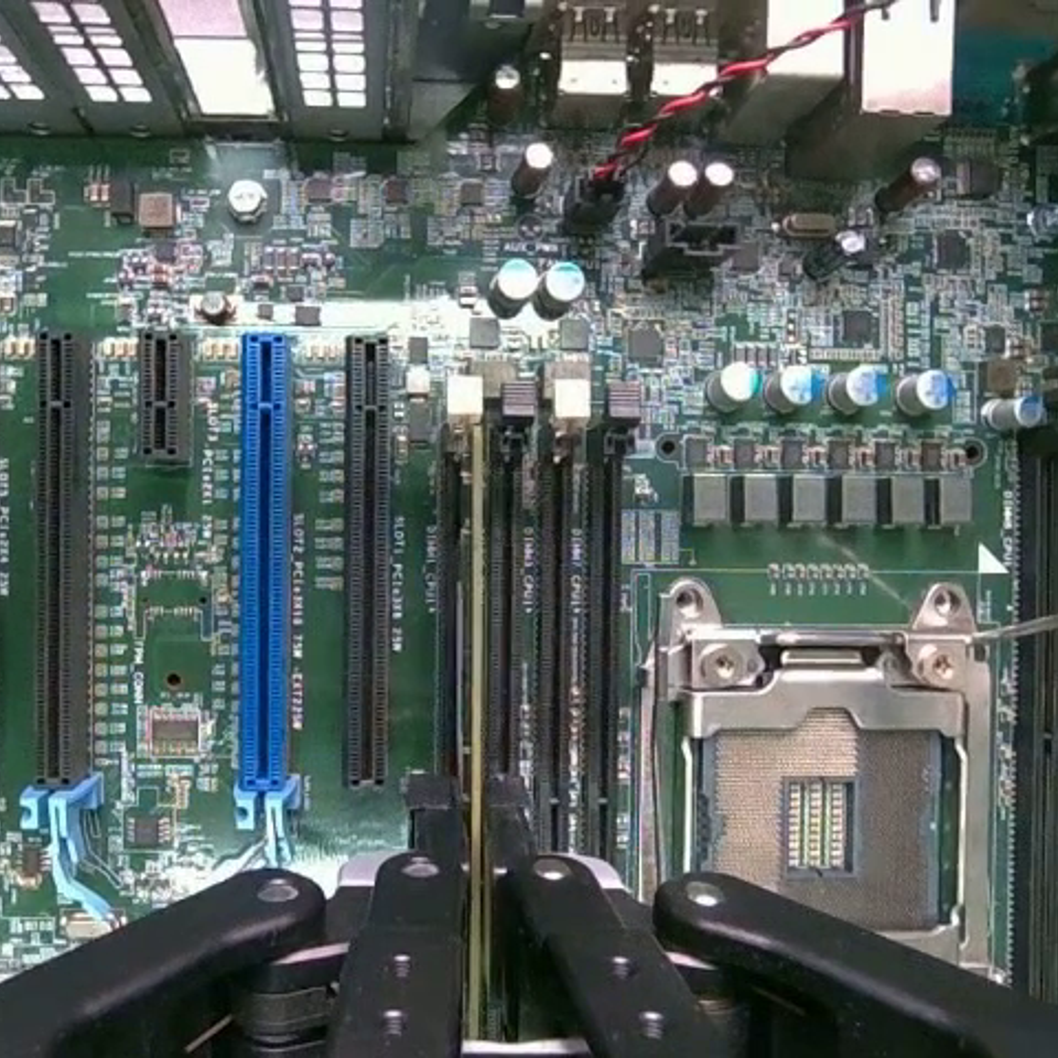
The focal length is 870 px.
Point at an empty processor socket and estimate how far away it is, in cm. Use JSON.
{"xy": [821, 805], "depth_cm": 18.4}
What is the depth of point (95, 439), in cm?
17.9
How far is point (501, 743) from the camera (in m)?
0.180
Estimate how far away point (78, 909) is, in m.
0.180
